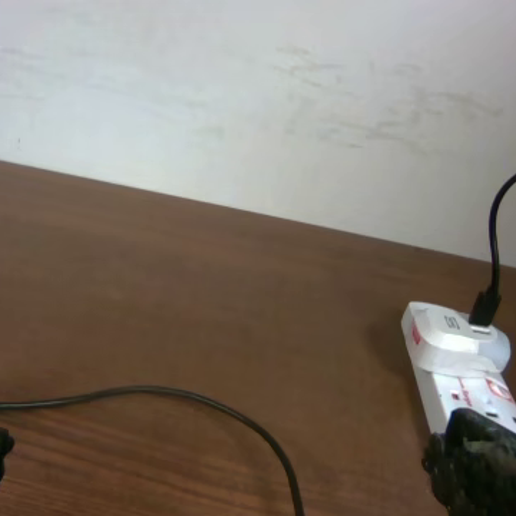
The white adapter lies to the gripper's right.
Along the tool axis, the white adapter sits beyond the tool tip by 8.3 in.
